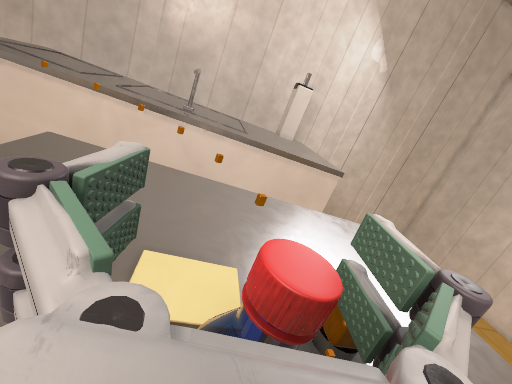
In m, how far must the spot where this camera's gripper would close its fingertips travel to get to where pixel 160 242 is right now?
0.347

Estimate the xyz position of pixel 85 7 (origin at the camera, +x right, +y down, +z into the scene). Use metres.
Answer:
(-1.491, -1.613, 2.107)

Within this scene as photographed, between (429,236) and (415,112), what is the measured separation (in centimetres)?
165.4

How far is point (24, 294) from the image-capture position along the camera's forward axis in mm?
69

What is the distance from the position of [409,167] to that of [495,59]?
1472 millimetres

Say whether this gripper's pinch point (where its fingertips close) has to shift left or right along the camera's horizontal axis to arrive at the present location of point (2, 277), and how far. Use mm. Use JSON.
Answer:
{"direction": "left", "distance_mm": 69}

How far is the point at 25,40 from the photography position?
7.021 ft

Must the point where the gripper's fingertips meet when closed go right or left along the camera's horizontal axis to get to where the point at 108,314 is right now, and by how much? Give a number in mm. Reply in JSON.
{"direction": "left", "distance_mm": 18}

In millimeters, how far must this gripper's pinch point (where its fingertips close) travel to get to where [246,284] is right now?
35

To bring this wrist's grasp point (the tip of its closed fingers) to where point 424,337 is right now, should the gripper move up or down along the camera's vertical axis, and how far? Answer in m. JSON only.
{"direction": "down", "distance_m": 0.016}

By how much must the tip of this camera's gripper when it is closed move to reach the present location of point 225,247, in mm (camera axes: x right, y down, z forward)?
(-58, 93, 353)

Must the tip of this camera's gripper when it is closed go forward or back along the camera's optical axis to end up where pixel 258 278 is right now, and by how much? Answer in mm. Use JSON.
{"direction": "back", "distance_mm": 36}

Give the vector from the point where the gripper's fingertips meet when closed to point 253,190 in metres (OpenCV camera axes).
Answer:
(-0.015, -0.028, 1.641)

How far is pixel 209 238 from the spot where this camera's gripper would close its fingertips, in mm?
380

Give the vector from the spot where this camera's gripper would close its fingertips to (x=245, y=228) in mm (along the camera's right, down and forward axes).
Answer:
(-22, 70, 452)

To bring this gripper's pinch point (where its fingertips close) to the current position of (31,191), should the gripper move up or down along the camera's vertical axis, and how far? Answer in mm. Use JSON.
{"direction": "up", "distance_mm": 18}

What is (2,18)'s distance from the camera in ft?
6.761

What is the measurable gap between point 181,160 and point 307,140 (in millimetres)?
1728

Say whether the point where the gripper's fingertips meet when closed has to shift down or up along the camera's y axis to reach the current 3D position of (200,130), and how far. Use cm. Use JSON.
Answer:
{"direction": "up", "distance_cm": 41.3}

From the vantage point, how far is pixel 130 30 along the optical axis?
7.267ft
